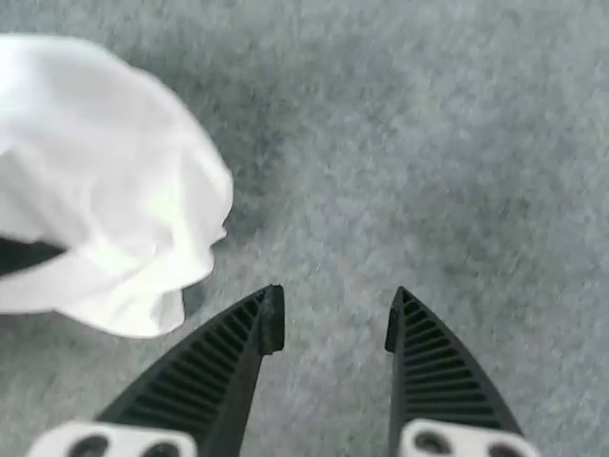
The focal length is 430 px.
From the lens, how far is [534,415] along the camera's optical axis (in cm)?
31.0

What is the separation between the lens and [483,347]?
30.0 cm

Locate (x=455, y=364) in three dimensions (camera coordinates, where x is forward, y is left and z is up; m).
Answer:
(0.096, -0.032, -0.030)

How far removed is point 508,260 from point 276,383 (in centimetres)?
17.9

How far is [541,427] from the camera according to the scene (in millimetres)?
311

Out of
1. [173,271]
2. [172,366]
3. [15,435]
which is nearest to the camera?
[172,366]

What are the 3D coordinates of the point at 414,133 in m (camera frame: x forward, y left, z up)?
(0.283, -0.066, 0.063)

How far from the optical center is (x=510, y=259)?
29.7cm

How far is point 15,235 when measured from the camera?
14.9 centimetres

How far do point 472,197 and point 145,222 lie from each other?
0.692 feet

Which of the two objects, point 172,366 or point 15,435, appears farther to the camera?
point 15,435

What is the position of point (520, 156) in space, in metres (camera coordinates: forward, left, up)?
(0.293, -0.141, 0.049)

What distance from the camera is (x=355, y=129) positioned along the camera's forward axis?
0.277 meters

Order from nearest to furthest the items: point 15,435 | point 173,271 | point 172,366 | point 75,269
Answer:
point 172,366, point 75,269, point 173,271, point 15,435

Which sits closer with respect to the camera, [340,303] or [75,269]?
[75,269]

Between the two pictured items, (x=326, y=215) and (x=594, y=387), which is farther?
(x=594, y=387)

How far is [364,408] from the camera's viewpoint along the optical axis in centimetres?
29.3

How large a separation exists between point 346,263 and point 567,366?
18.1 centimetres

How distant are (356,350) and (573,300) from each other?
16.1 cm

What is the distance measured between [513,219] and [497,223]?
0.039 feet

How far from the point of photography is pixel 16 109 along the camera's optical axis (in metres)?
0.161

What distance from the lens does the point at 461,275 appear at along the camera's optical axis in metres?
0.293

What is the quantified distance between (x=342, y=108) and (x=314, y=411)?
0.201 meters
